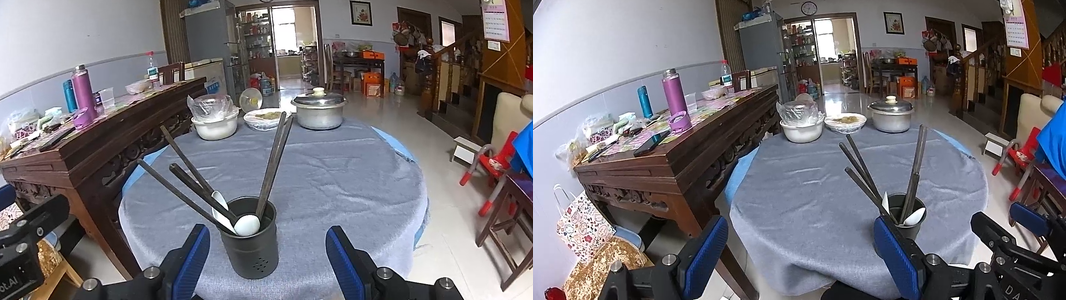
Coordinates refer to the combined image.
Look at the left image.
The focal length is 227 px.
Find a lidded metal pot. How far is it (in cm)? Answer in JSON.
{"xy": [320, 113], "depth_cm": 75.4}
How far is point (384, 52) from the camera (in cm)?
398.1
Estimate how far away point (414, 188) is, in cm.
44.0
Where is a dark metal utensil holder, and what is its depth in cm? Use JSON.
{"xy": [250, 242], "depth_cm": 26.1}
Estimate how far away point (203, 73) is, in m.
2.102
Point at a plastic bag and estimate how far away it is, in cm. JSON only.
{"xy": [210, 108], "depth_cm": 75.7}
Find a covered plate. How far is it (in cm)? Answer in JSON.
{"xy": [266, 119], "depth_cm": 88.8}
